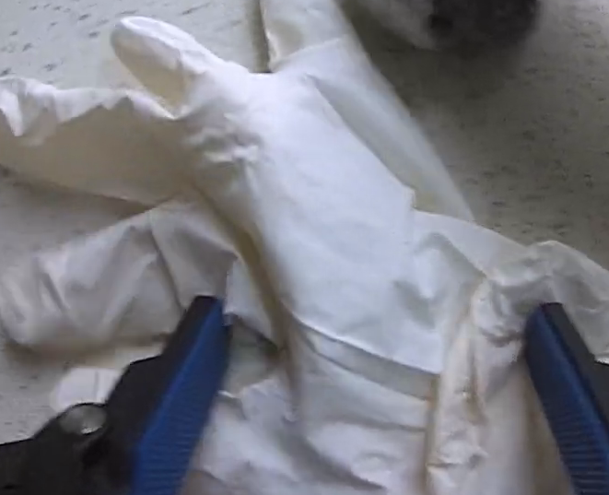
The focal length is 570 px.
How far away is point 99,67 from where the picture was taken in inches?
5.28

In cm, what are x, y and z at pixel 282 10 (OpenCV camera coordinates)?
(-0.6, -5.8, 13.0)

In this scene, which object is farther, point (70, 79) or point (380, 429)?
point (70, 79)

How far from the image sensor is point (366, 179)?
0.381 feet

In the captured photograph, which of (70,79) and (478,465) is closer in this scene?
(478,465)

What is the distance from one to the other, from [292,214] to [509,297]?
0.162ft

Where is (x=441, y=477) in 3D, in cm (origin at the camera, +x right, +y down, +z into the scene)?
(2.7, 4.8, 10.7)

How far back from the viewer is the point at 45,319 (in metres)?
0.12

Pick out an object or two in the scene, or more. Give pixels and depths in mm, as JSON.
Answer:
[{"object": "glove", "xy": [292, 224], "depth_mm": 107}]

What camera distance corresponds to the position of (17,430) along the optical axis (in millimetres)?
120

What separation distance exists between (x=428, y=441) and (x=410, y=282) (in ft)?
0.11

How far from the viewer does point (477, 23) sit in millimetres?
122

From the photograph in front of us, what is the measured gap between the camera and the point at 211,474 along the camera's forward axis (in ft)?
0.37

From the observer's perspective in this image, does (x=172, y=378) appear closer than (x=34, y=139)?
Yes

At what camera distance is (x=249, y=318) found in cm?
11.6

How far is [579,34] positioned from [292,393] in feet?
0.39

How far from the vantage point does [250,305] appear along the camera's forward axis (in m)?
0.12

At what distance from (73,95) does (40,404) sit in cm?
7.2
